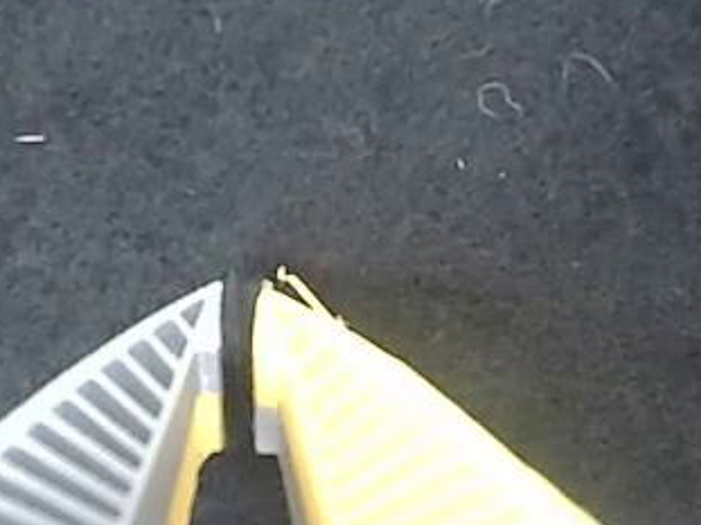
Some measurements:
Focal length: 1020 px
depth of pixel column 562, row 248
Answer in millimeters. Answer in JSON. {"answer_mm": 132}
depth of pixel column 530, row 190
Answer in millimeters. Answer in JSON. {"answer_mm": 129}
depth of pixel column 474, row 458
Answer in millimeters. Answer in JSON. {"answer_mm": 100}
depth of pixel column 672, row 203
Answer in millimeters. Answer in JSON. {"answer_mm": 131}
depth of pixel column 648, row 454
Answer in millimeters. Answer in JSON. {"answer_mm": 141}
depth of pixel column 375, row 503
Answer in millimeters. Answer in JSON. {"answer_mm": 96}
